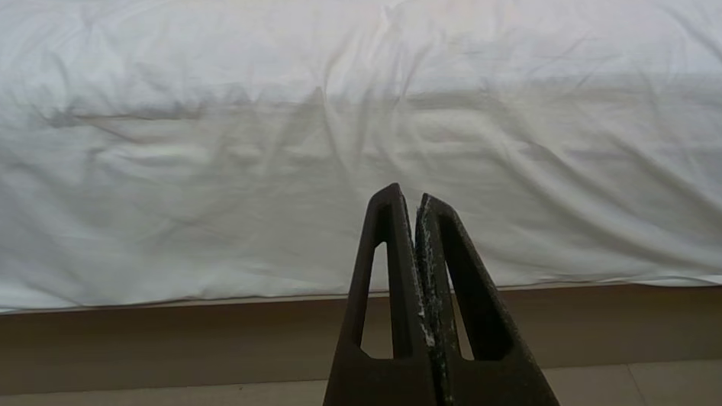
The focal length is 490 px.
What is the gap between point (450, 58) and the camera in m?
0.431

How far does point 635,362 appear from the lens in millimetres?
800

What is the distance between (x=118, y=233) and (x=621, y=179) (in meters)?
0.493

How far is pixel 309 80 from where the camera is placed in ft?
1.422

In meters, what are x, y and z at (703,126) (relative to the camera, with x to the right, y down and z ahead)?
(0.310, -0.069, 0.439)

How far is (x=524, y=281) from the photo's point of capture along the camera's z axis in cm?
53.3

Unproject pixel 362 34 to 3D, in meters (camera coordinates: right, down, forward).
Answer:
(0.001, -0.152, 0.457)

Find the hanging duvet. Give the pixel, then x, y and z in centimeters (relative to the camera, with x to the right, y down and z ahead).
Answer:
[376,145], at (1.4, -5.1, 44.5)

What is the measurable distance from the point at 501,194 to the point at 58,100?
0.406 m

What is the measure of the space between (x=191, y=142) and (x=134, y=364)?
1.575ft

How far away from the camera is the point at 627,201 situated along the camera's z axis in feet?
1.557

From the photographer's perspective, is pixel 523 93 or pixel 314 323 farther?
pixel 314 323

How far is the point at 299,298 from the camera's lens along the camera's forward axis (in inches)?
21.26

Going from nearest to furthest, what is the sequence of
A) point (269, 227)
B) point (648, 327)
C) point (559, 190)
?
1. point (559, 190)
2. point (269, 227)
3. point (648, 327)

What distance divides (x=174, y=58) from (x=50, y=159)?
147 millimetres

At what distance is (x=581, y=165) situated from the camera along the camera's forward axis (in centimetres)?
45.0

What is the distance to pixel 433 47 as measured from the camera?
43.6 cm

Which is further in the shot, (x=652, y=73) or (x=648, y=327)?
(x=648, y=327)
